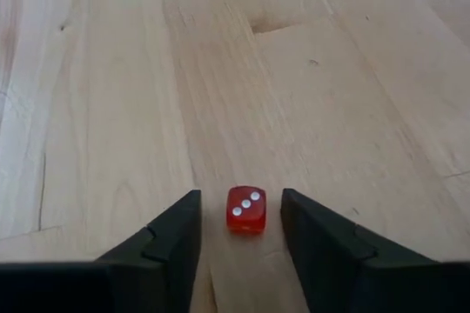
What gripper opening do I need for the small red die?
About 1.3 cm across.

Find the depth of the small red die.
9.8 cm or so.

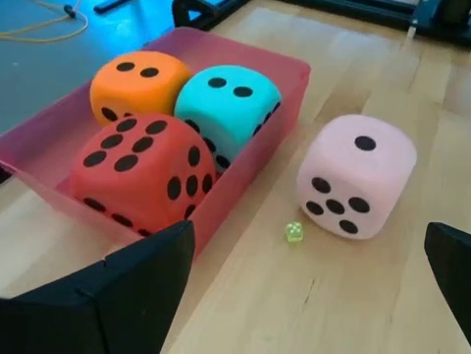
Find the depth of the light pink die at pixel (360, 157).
23.8 cm or so.

